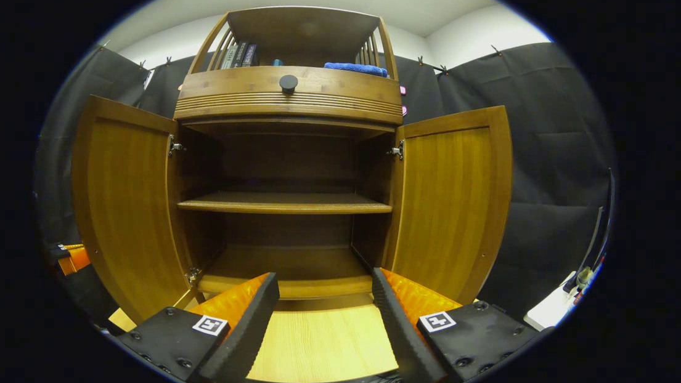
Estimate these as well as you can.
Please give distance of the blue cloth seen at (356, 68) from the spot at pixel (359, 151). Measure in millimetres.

394 mm.

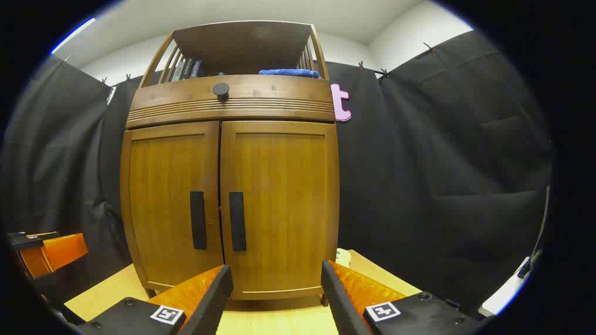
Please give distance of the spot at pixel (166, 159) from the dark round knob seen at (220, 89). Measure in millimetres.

232 mm.

